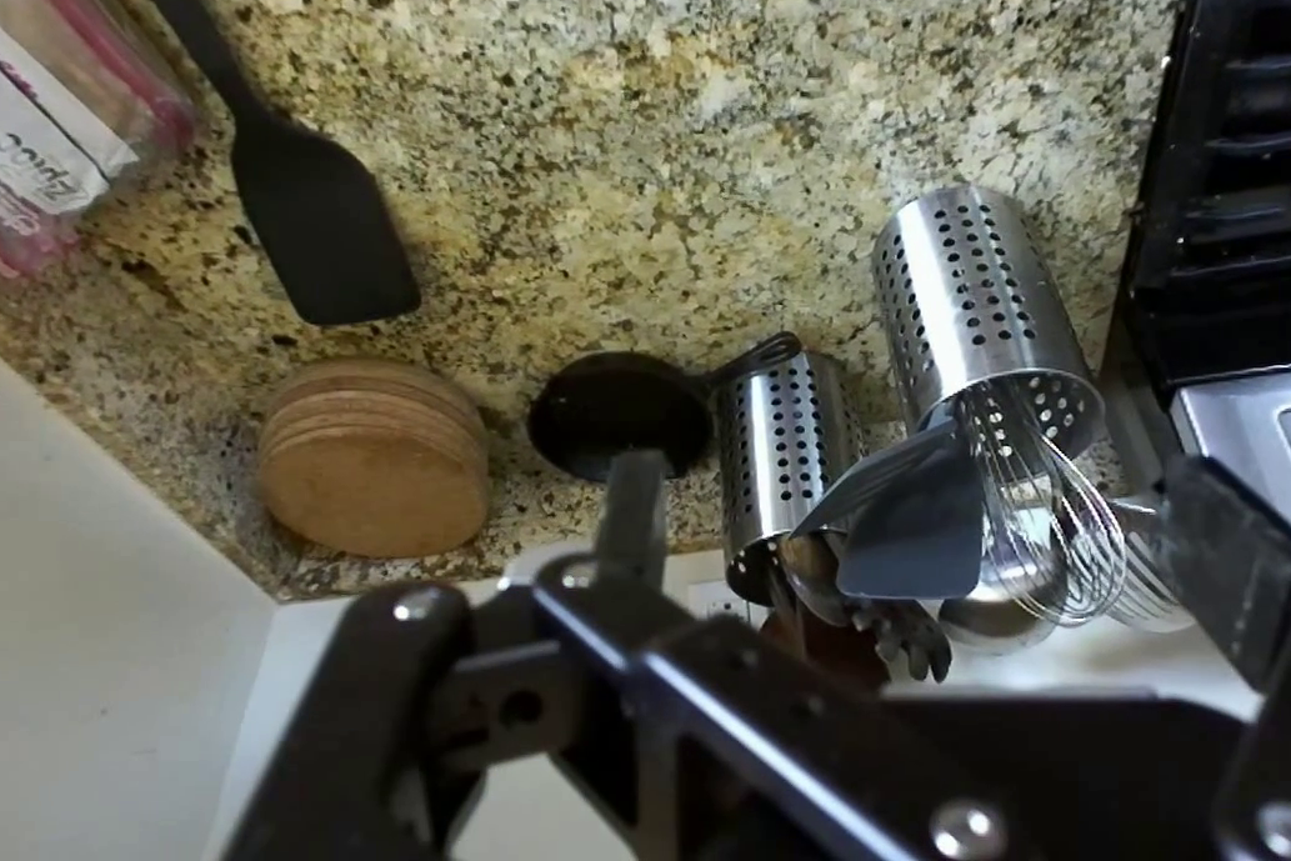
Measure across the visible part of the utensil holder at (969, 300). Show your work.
True size ≈ 11.3 cm
Edges: (893, 368), (1062, 301)
Size in the image = sqrt((1062 - 893)^2 + (368 - 301)^2) = 182 px
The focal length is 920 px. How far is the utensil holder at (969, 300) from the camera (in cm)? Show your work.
Distance from the camera = focal length * true size / size in the image = 920 * 11.3 / 182 = 57.1 cm
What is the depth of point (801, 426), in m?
0.708
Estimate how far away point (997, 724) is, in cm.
9.2
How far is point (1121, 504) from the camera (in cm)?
56.9
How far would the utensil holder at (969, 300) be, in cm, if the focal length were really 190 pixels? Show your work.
Distance from the camera = focal length * true size / size in the image = 190 * 11.3 / 182 = 11.8 cm
